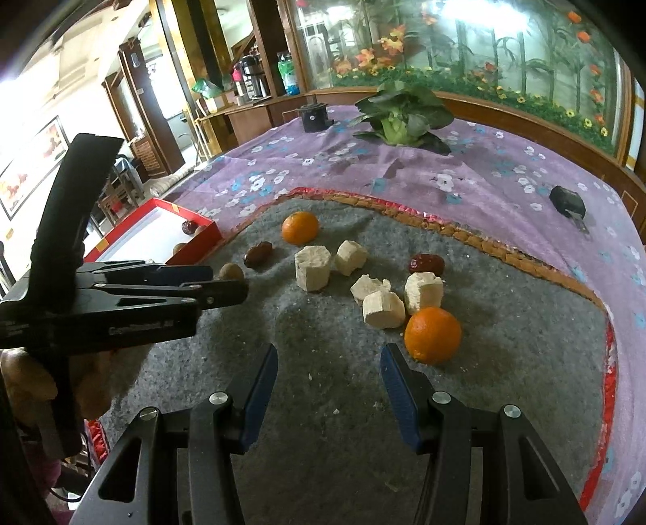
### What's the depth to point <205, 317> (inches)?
7.5 inches

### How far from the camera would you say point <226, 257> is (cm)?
23.5 centimeters

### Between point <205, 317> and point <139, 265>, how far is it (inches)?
2.8 inches

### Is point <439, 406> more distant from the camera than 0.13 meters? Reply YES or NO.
NO

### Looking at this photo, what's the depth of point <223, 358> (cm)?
16.5 centimeters

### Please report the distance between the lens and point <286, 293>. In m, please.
0.195 meters

